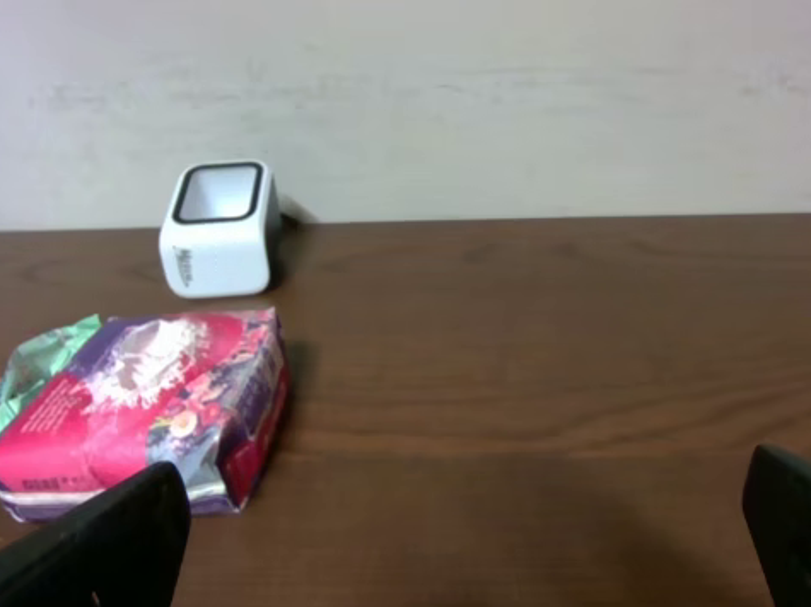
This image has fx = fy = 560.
* **the white barcode scanner left/right of gripper:** Left.
* **remaining stroke from the fingertips to the white barcode scanner:** 378 mm.
